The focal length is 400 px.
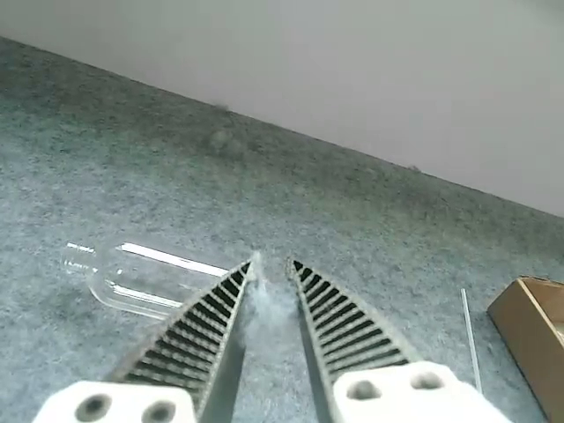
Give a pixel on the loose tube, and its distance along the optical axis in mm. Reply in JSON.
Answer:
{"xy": [469, 335], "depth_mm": 307}

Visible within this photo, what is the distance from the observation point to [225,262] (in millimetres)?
281

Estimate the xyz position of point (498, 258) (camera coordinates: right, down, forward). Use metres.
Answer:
(0.219, 0.048, 0.405)

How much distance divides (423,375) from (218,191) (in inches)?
10.83

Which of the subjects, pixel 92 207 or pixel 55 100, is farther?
pixel 55 100

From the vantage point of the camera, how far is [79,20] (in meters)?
0.40

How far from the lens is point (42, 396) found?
0.18 meters

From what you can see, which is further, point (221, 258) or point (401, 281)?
point (401, 281)

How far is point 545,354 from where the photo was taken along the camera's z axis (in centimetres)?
27.7

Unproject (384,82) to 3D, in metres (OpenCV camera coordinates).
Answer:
(0.111, -0.139, 0.430)

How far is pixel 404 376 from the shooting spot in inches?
3.07

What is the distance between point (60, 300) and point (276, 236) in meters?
0.16

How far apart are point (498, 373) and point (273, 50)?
351 millimetres

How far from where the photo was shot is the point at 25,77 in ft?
1.21

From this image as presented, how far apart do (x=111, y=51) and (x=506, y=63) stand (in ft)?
1.35

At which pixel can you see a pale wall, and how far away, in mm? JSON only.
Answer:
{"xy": [352, 71], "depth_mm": 424}

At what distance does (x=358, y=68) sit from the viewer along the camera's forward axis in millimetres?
422

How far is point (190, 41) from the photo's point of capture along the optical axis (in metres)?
0.41

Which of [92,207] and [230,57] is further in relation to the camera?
[230,57]
